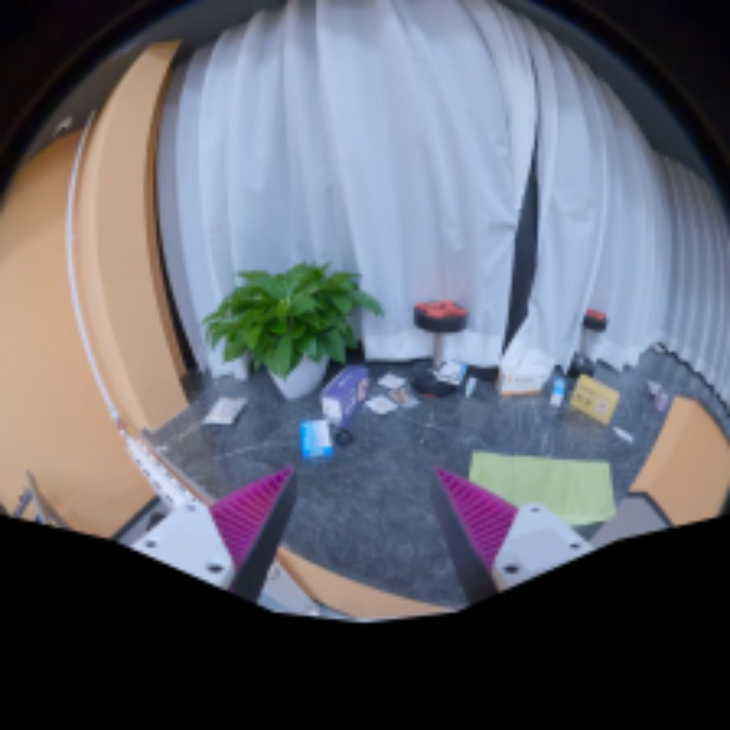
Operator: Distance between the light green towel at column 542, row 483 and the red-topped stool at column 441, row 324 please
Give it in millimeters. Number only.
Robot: 495
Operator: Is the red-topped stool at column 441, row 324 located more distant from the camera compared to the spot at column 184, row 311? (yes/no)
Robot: No.
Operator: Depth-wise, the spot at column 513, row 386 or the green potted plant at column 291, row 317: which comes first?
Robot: green potted plant at column 291, row 317
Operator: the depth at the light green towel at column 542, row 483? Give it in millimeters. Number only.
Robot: 515
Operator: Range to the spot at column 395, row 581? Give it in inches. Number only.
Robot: 15.2
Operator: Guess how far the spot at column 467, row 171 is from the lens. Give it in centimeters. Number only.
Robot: 54.6
